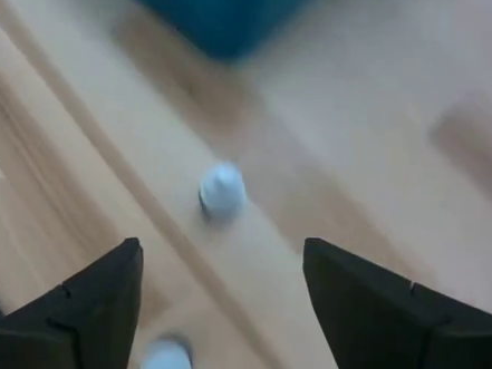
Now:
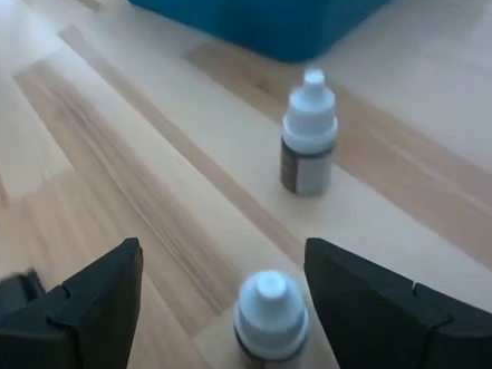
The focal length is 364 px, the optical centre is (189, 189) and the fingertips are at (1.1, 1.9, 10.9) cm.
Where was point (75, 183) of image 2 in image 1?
[10, 197]
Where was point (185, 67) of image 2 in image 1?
[110, 45]
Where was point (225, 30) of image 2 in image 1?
[157, 1]
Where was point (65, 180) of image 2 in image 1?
out of view
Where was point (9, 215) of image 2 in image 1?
out of view
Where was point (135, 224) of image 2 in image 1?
[76, 249]
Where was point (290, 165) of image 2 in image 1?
[207, 192]
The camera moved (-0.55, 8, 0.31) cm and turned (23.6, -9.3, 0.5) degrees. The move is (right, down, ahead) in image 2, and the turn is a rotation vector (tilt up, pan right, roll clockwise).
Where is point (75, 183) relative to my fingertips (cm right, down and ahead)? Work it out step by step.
Match in image 1: (10, 197)
Lens distortion: small
Without the rotation = (10, 197) rotated by (-23.6, 9.3, -0.5) degrees = (66, 353)
Parallax in y = 353 - 183 = 170 px
Pixels from centre = 353 - 189 = 164 px
Depth = (focal length * move down - pixels from centre * move ahead) / parallax = (364 * 8 - 164 * 0.31) / 170 = (2912 - 50.84) / 170 = 2861.16 / 170 = 16.8 cm
Right of the camera = (x - centre x) * depth / focal length = (75 - 189) * 16.8 / 364 = -5.3 cm
Down from the camera = (y - centre y) * depth / focal length = (183 - 189) * 16.8 / 364 = -0.3 cm
From the fingertips = (right, down, depth) - fingertips = (-5.3, -0.3, 16.8) - (1.1, 1.9, 10.9) = (-6.4, -2.2, 5.9) cm
Is that point where the fingertips would close? no
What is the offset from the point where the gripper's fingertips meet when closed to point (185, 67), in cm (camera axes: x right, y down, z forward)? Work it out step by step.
Match in image 1: (110, 45)
Lens distortion: small
Without the rotation = (110, 45) rotated by (-23.6, 9.3, -0.5) degrees = (174, 204)
Parallax in y = 204 - 67 = 137 px
Pixels from centre = 204 - 189 = 15 px
Depth = (focal length * move down - pixels from centre * move ahead) / parallax = (364 * 8 - 15 * 0.31) / 137 = (2912 - 4.65) / 137 = 2907.35 / 137 = 21.2 cm
Right of the camera = (x - centre x) * depth / focal length = (185 - 189) * 21.2 / 364 = -0.2 cm
Down from the camera = (y - centre y) * depth / focal length = (67 - 189) * 21.2 / 364 = -7.1 cm
From the fingertips = (right, down, depth) - fingertips = (-0.2, -7.1, 21.2) - (1.1, 1.9, 10.9) = (-1.3, -9.0, 10.3) cm
Is that point where the fingertips would close? no
